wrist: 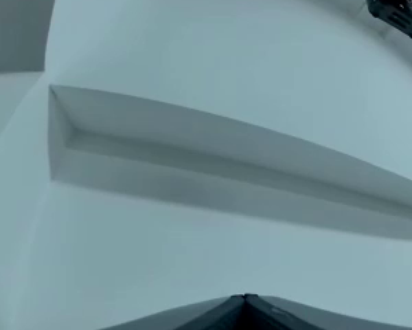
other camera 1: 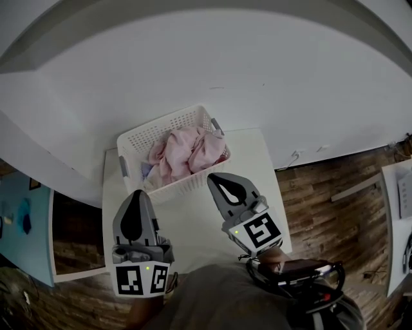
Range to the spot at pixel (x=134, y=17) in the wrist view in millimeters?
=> approximately 553 mm
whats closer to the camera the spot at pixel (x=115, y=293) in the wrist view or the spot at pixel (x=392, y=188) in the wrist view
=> the spot at pixel (x=115, y=293) in the wrist view
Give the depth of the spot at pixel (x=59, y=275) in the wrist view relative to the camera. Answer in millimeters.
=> approximately 363 mm
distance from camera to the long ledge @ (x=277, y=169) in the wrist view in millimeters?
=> approximately 562 mm
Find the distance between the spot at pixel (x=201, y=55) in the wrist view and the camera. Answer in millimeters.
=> approximately 501 mm
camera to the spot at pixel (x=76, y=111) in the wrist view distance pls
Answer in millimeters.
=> approximately 466 mm
